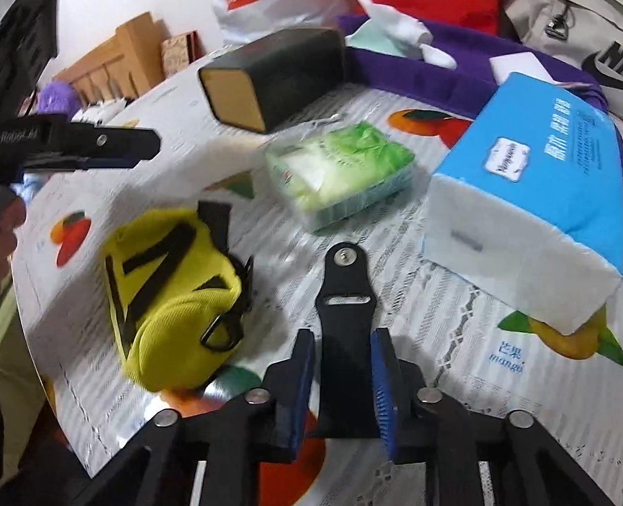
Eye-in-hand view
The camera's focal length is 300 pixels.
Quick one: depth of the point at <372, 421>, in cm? Approximately 10.3 centimeters.
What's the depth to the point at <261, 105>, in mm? Maybe 215 millimeters.
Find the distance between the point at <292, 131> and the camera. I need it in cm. It's 23.5 centimeters away.
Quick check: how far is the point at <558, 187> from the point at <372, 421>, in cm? It's about 11.6 centimeters.
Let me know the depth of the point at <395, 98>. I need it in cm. I'd estimate 24.5 centimeters.
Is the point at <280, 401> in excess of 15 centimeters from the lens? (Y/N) N
